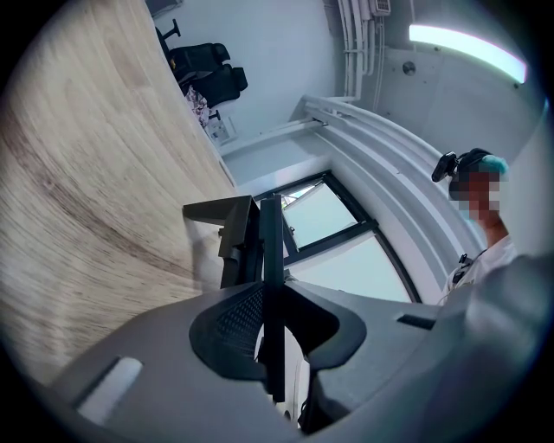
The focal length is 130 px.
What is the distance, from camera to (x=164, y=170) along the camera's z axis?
0.434 ft

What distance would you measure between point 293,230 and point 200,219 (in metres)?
1.556

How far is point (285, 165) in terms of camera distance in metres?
1.512

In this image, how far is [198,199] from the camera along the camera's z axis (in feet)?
0.669

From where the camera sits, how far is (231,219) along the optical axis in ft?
0.412

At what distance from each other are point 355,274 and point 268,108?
254.0 cm

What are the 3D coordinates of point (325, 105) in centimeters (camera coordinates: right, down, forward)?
(68.6, -153.5, 138.2)

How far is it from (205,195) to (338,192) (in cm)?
156.4

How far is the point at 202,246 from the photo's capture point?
0.171m

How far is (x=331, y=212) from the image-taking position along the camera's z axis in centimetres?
152.8

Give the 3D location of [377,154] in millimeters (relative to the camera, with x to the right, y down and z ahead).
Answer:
(993, -630, 1005)

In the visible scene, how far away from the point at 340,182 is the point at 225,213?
1.741m

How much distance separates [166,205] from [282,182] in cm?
159.0

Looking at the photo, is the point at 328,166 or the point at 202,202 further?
the point at 328,166

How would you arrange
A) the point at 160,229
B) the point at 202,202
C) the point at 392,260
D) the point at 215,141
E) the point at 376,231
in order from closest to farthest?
the point at 160,229 → the point at 202,202 → the point at 392,260 → the point at 376,231 → the point at 215,141

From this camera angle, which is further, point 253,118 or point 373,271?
point 253,118

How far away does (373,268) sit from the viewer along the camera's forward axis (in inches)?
40.34

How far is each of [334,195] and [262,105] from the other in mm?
1760

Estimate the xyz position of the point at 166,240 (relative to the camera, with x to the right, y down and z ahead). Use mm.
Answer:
(-110, 21, 111)

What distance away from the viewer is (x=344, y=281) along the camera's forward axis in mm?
1047

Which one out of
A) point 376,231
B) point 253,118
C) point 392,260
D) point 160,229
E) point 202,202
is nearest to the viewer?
point 160,229

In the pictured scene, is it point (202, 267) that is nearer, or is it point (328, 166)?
point (202, 267)

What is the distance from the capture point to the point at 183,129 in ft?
0.683
